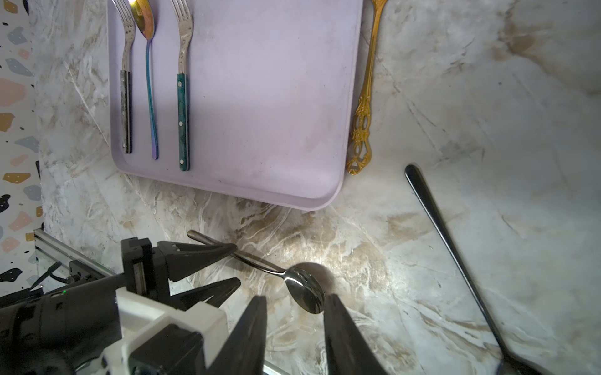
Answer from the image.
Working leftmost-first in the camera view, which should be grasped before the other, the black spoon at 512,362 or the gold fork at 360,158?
the gold fork
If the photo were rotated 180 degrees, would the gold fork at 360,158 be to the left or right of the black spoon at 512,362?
right
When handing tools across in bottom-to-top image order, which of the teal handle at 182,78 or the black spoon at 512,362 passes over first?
the black spoon
